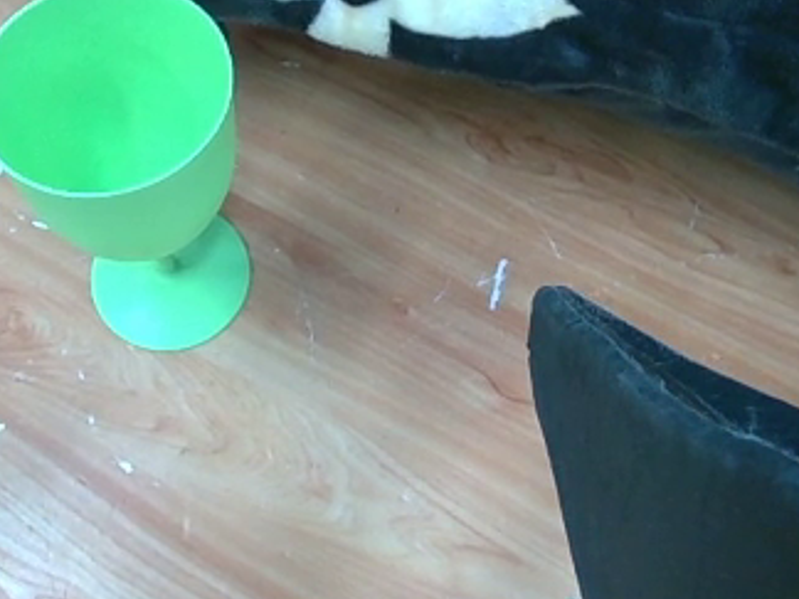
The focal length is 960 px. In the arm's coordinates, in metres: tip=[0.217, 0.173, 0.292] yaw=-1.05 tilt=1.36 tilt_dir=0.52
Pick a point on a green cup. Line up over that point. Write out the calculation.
Green cup: at (104, 82)
Spot straight below the gripper: (285, 557)
Error right in the image ≈ -0.062 m
Error up in the image ≈ 0.147 m
Image right, in the arm's axes = (cos(yaw), sin(yaw)) = (cos(-1.05), sin(-1.05)) = (0.498, -0.867)
Image up, in the arm's axes = (-sin(yaw), cos(yaw)) = (0.867, 0.498)
Move = error right × image right + error up × image up = -0.062 × (0.498, -0.867) + 0.147 × (0.867, 0.498) = (0.097, 0.127) m
New position = tip + move = (0.217, 0.173) + (0.097, 0.127) = (0.314, 0.300) m
Length of the move = √(0.097² + 0.127²) = 0.160 m
Lined up before the move (within 0.02 m)? 0.160 ≥ 0.02, so no
